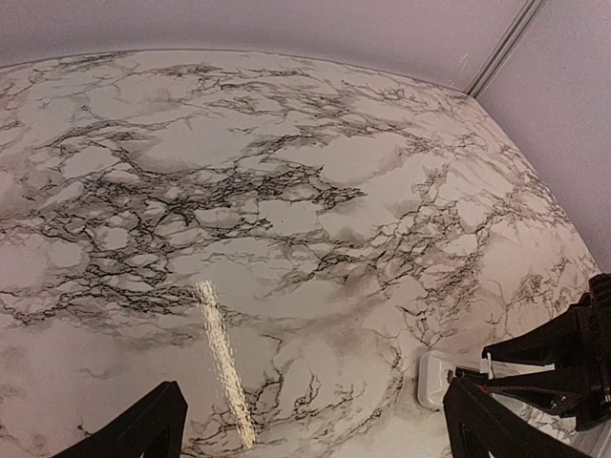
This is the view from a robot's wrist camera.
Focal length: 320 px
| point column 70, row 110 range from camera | 11.1 in. |
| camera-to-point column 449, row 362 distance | 9.3 in. |
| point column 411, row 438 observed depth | 8.4 in. |
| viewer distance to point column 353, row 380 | 9.0 in. |
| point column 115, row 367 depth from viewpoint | 7.0 in. |
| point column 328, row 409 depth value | 8.3 in. |
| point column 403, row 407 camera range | 8.9 in. |
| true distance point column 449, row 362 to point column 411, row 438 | 2.8 in. |
